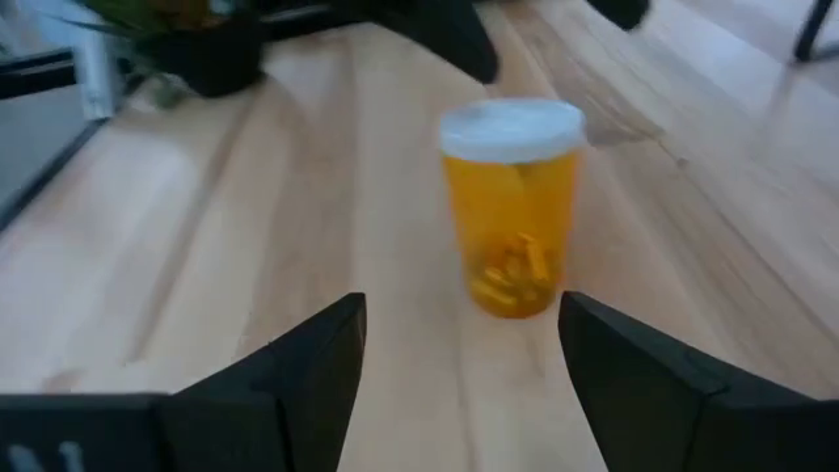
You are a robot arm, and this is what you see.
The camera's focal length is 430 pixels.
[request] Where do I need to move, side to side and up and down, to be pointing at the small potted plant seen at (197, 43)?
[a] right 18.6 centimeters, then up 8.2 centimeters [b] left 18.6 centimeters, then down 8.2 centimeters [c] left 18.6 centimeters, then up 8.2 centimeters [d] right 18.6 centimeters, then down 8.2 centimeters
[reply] [c]
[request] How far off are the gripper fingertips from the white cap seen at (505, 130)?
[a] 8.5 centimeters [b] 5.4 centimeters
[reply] [b]
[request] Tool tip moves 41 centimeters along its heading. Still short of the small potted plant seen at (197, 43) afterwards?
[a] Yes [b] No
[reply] [b]
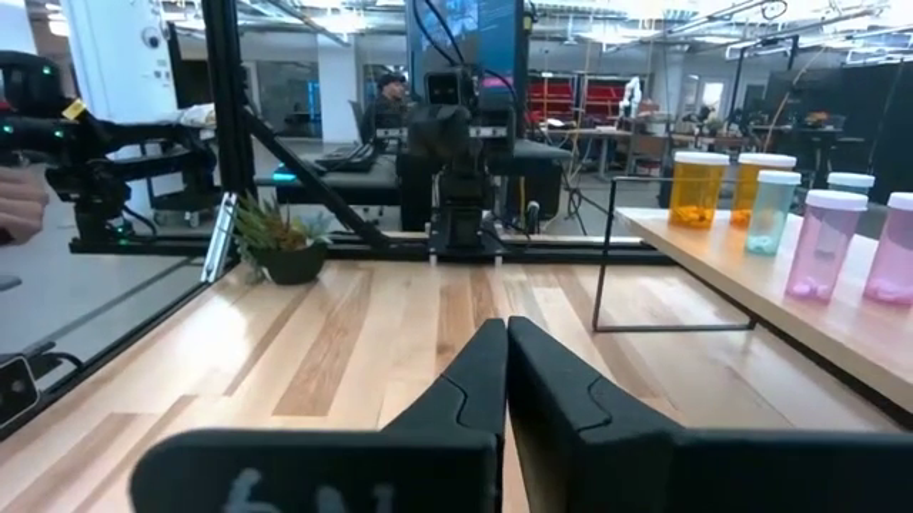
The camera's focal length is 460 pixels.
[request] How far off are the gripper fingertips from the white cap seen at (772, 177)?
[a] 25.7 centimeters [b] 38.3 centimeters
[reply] [b]
